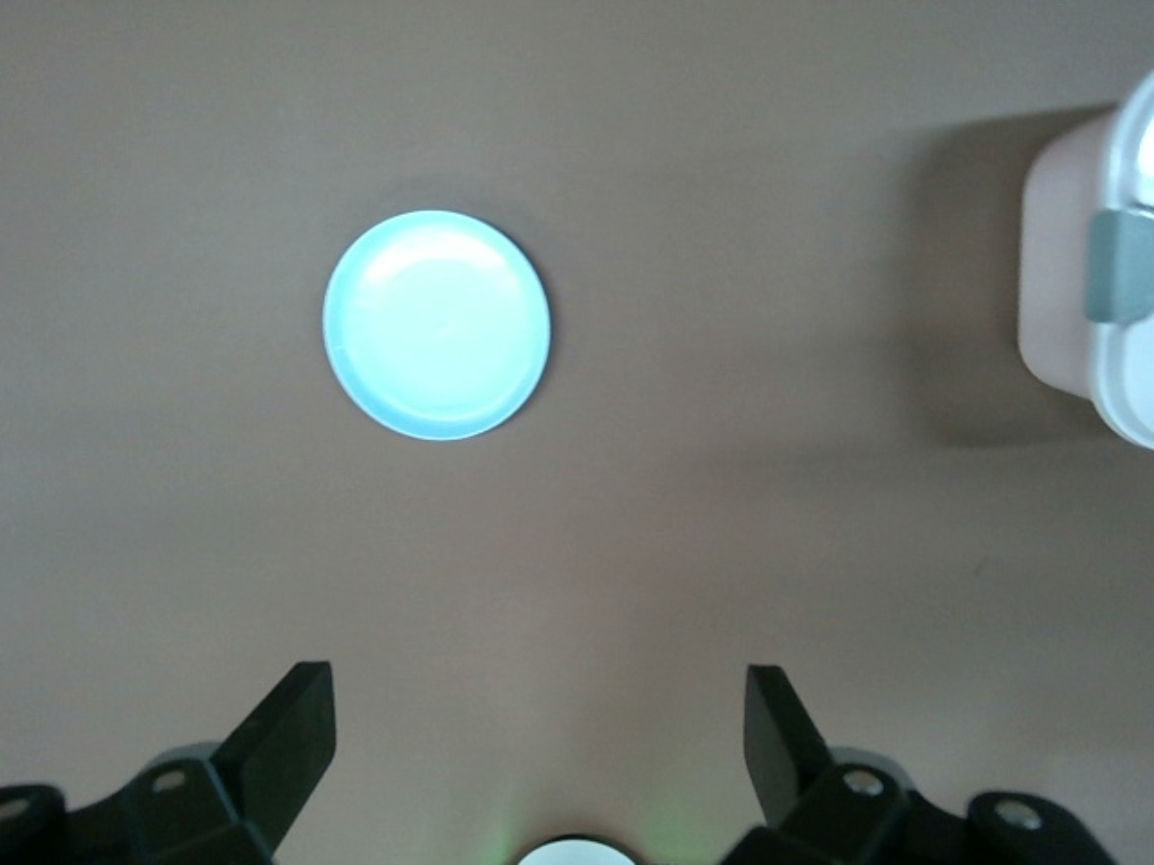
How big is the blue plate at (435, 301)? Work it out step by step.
Real size ≈ 18.3 cm
Edge pixels: (436, 211), (436, 438)
Apparent size = 438 − 211 = 227 px
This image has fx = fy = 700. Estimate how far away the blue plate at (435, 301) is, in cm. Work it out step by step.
Distance from the camera = focal length × real size / apparent size = 700 × 18.3 / 227 = 56.4 cm
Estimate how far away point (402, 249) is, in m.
0.561
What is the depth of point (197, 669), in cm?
67.3
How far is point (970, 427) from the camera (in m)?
0.578
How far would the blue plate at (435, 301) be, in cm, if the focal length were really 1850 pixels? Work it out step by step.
Distance from the camera = focal length × real size / apparent size = 1850 × 18.3 / 227 = 149.1 cm
